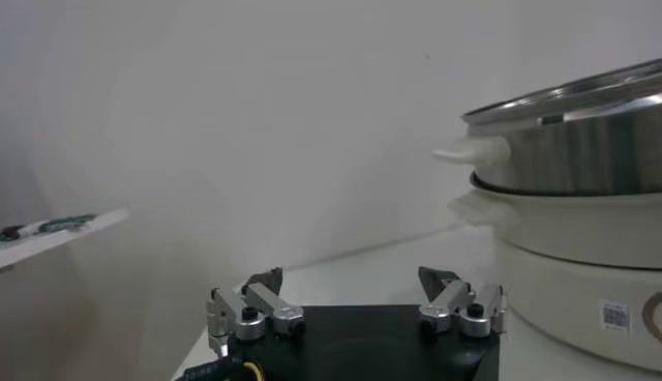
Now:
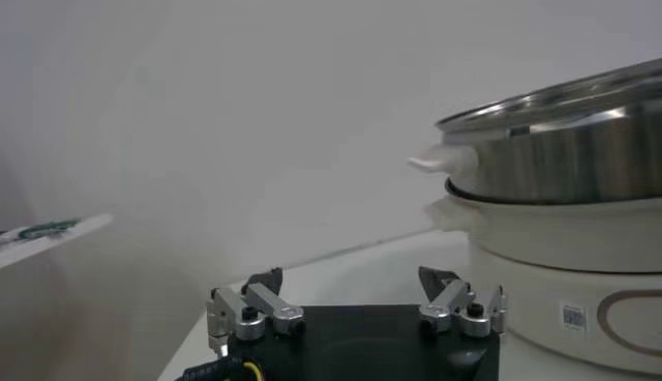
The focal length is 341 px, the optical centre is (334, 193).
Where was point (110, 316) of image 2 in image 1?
[124, 312]
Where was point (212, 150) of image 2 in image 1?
[228, 147]
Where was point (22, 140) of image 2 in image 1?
[42, 136]
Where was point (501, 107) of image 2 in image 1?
[529, 100]
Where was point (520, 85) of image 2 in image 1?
[543, 81]
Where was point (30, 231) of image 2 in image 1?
[50, 224]
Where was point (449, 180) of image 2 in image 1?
[474, 174]
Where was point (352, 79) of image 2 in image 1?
[370, 75]
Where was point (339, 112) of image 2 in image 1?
[357, 108]
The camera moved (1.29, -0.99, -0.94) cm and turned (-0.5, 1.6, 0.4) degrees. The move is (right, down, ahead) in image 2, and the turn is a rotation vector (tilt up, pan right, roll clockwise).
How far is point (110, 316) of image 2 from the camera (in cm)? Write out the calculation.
Match in image 1: (124, 312)
Lens distortion: small
With the camera's turn undone = (124, 312) rotated by (0.5, -1.6, -0.4) degrees = (112, 312)
Parallax in y = 312 - 316 = -4 px, too small to triangulate
Depth by eye: about 70.8 cm
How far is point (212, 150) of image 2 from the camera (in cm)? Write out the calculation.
Match in image 1: (228, 147)
Lens distortion: small
With the camera's turn undone = (228, 147) rotated by (0.5, -1.6, -0.4) degrees = (217, 144)
Parallax in y = 144 - 150 = -6 px, too small to triangulate
Depth by eye: about 63.8 cm
